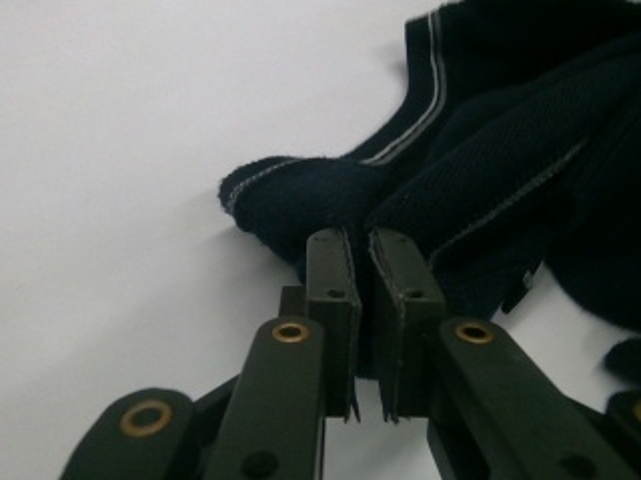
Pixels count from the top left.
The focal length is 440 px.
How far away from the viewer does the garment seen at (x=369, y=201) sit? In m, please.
0.11 m
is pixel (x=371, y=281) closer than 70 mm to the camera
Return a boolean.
false
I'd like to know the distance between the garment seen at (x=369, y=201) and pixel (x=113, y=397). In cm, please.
10 cm
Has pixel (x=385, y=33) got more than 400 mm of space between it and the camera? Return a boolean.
false
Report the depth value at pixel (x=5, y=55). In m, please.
0.24 m
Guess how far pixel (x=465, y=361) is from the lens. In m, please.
0.06 m
